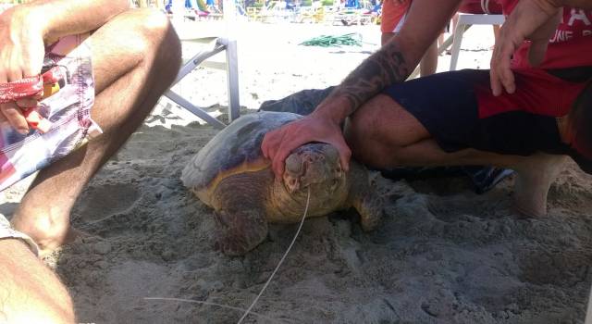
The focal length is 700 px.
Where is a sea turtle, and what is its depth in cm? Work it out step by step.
Location: (266, 195)
Edge pixels: (181, 175), (379, 197)
Span in pixels = sqrt((379 - 181)^2 + (197 - 175)^2) = 199 px
True span ≈ 59.4 cm
Distance = focal length * true span / span in pixels = 700 * 59.4 / 199 = 208.9 cm
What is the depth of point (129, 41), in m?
1.963
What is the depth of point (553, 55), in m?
1.952
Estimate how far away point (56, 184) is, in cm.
196.2
